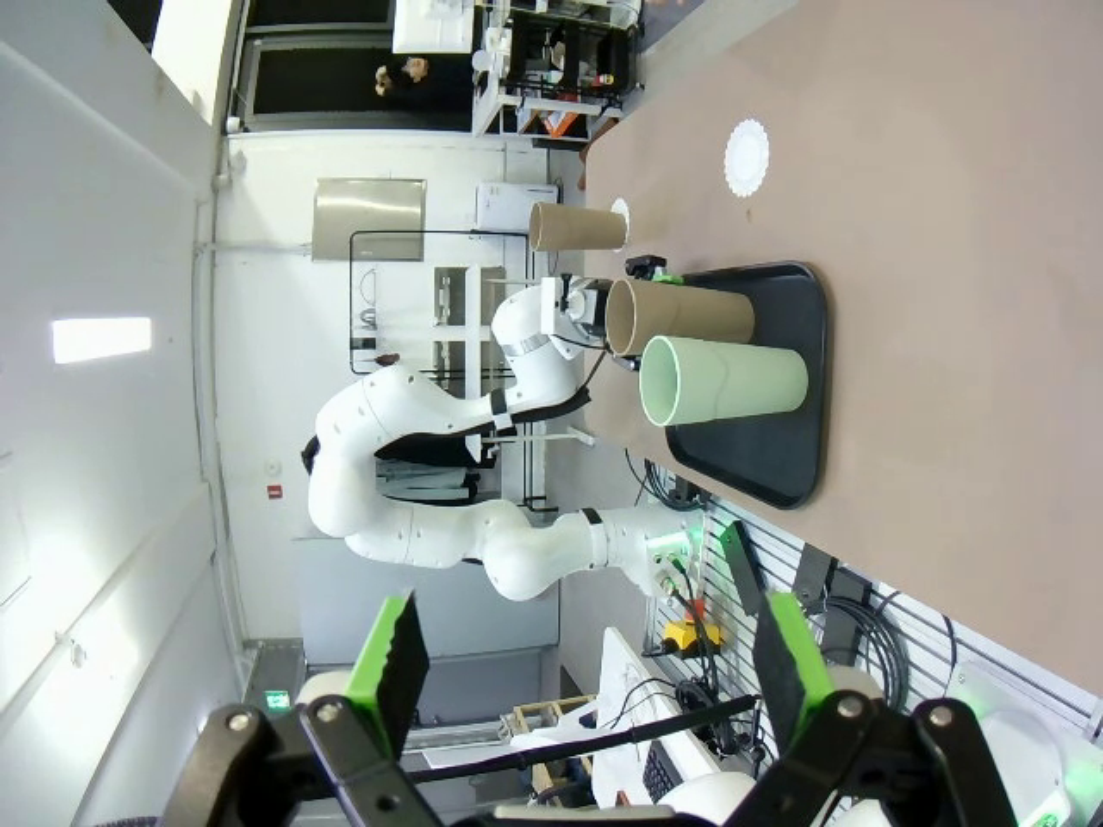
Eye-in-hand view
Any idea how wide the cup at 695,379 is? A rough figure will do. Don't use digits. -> Seventy-two millimetres
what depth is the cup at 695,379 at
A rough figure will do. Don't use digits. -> Five hundred fifty millimetres
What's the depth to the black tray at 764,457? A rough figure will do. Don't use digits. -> Six hundred eighty-three millimetres
